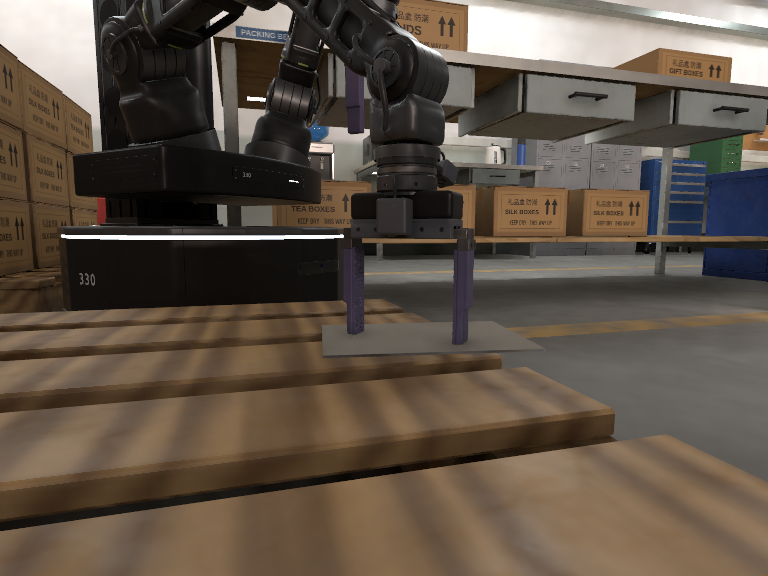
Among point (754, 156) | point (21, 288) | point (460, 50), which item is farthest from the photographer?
point (754, 156)

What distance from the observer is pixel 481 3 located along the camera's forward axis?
474.8 cm

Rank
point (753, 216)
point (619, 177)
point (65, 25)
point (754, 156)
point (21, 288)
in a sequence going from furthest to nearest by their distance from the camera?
1. point (754, 156)
2. point (619, 177)
3. point (65, 25)
4. point (753, 216)
5. point (21, 288)

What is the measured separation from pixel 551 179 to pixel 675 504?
4.78 metres

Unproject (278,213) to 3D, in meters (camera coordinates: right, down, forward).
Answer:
(-0.366, -0.258, 1.691)

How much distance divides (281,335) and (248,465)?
302mm

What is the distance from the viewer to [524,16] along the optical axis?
4.89 meters

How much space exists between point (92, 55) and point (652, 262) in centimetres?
471.6

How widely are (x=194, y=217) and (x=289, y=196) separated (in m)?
0.29

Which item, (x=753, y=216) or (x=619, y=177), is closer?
(x=753, y=216)

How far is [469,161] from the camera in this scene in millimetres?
4899

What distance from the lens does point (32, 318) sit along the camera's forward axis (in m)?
0.66

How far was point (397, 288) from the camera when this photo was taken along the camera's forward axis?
2.06 m

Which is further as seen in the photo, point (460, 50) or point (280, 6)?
point (280, 6)

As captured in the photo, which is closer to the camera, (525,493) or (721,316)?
(525,493)

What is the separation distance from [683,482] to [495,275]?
248.7 cm

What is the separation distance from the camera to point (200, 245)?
816mm

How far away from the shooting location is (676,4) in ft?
17.67

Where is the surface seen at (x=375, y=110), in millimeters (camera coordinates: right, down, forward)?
(-9, -180, 494)

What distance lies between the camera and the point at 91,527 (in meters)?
0.20

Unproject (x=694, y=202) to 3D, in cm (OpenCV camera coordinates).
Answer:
(323.9, -89.2, 508.4)

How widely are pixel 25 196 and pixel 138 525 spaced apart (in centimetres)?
157.0

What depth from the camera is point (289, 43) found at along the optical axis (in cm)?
109.4
